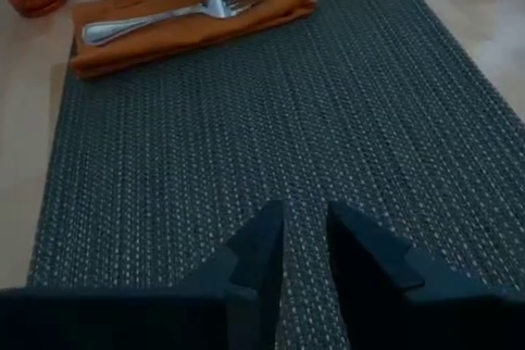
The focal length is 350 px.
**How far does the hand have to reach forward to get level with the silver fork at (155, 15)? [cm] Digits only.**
30.1

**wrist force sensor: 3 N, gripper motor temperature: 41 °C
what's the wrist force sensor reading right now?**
the wrist force sensor reads 3 N.

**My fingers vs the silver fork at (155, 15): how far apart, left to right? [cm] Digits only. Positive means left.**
13.1

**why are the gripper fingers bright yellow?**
they aren't yellow, the gripper fingers look black or very dark.

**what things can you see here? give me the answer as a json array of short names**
["fork", "folded napkin", "woven placemat", "tabletop", "orange-red object at the top left edge", "gripper fingers"]

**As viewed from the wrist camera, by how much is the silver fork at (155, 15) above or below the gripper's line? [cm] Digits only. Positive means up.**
6.4

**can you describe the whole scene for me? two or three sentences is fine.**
a dark woven placemat lies on a light tabletop, with a folded orange napkin near its far edge and a silver fork resting on the napkin. part of an orange-red object shows at the top left corner. the dark gripper fingers are at the bottom, over an empty stretch of the mat, and the lighting is quite dim.

